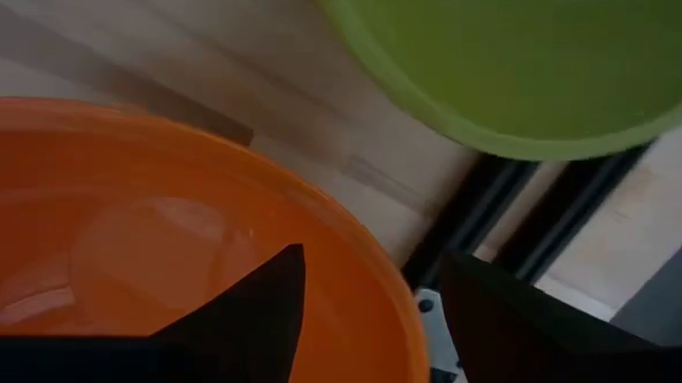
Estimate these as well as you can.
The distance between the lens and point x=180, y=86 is 6.6 inches.
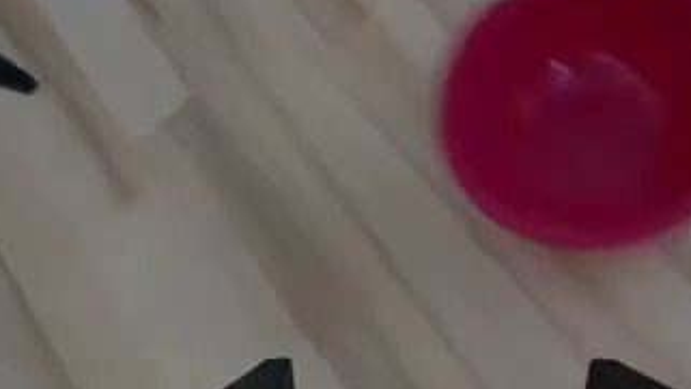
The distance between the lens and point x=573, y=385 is 11.1 inches.
